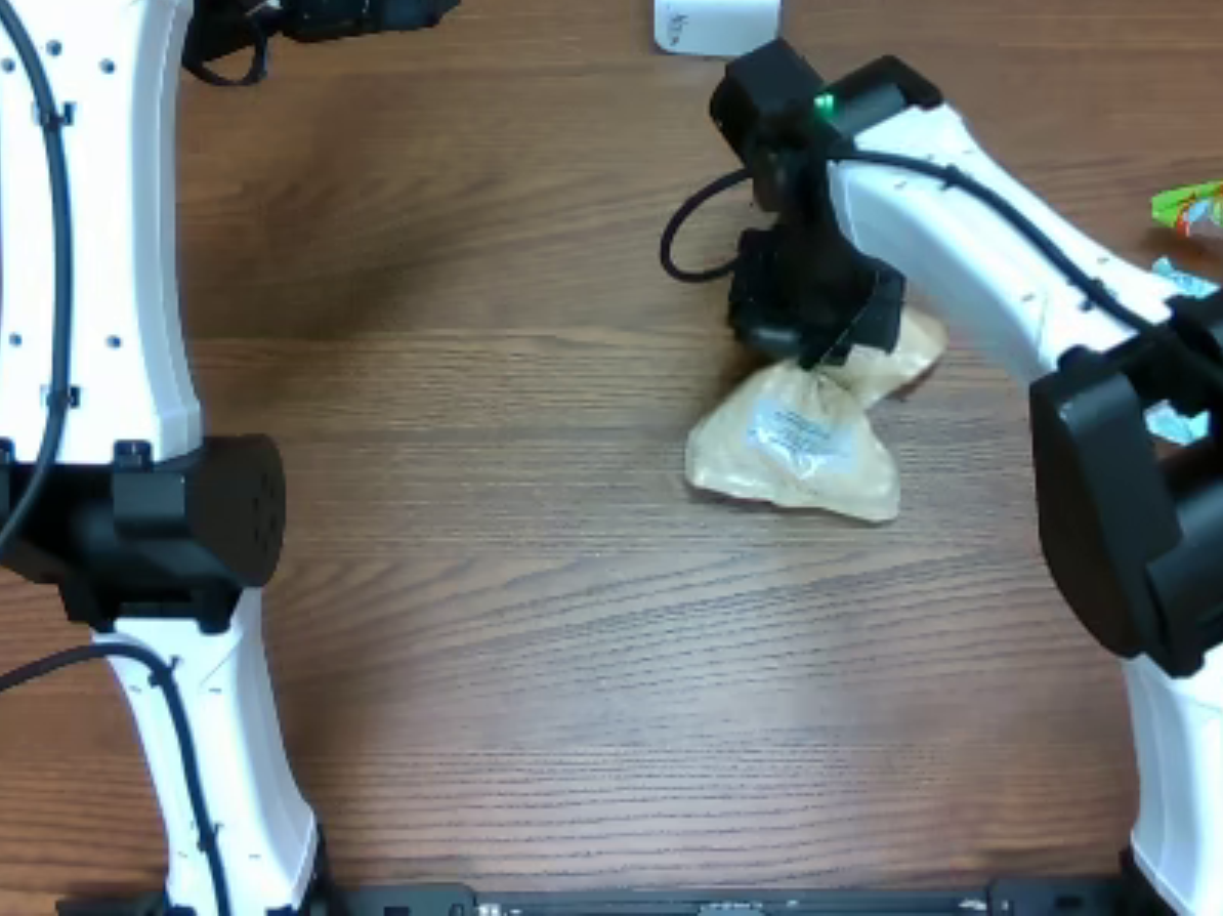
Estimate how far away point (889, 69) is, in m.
0.679
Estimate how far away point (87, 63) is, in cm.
47.1
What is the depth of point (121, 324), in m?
0.479
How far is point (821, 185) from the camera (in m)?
0.661
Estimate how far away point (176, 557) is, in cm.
51.0
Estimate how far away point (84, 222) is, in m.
0.475
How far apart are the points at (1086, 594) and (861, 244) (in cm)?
19.5
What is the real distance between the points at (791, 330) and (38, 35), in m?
0.470
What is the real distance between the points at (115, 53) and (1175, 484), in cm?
41.6
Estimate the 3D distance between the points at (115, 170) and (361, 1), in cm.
19.1
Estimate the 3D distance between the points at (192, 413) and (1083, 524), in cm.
33.2
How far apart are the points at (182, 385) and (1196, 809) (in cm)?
46.1
